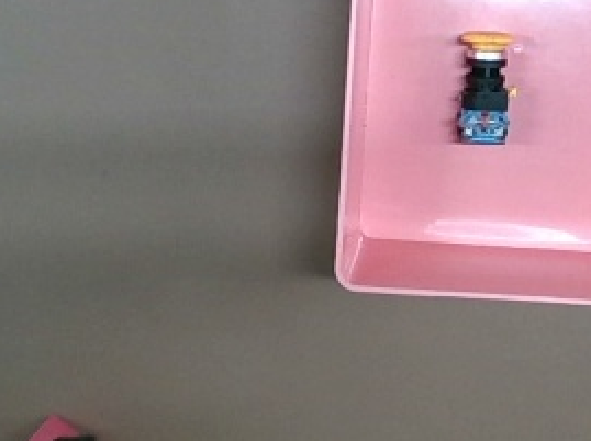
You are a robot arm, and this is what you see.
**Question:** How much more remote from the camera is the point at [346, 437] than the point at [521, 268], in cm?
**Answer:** Approx. 9 centimetres.

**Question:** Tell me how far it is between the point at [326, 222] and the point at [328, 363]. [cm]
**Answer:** Approx. 11 centimetres.

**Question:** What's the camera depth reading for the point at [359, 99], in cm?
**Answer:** Approx. 60 centimetres.

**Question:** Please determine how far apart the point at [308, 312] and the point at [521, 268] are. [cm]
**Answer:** Approx. 17 centimetres.

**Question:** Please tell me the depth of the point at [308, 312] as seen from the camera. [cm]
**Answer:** Approx. 68 centimetres.

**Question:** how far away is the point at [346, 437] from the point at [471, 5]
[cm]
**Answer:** Approx. 36 centimetres.

